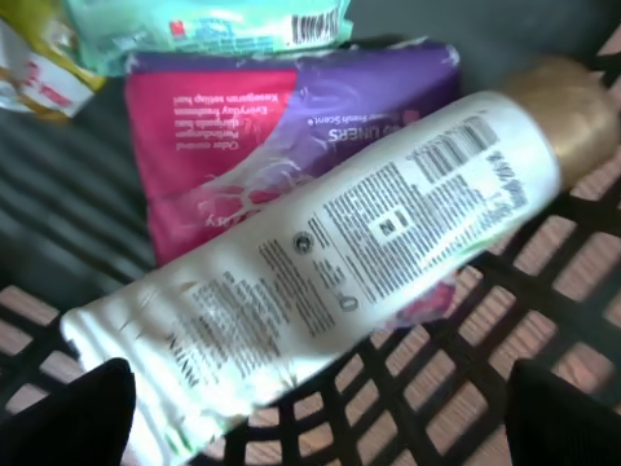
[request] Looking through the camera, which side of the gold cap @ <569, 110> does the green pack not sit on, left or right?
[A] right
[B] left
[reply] A
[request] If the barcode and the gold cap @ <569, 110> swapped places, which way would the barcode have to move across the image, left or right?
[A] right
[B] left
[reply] A
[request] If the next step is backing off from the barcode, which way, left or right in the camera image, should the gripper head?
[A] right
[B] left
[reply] B
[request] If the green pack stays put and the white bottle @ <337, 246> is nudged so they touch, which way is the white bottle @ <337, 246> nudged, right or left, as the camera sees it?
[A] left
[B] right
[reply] A
